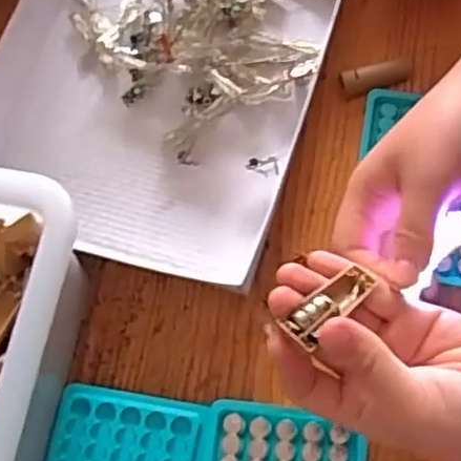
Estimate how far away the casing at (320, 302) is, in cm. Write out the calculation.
Endpoints: (290, 339), (365, 269)
Physical size ≈ 4.7 cm
Size in pixels = √((365 − 290)² + (339 − 269)²) = 103 px
Focal length ≈ 700 px
Distance from the camera = focal length × physical size / size in pixels = 700 × 4.7 / 103 = 31.9 cm
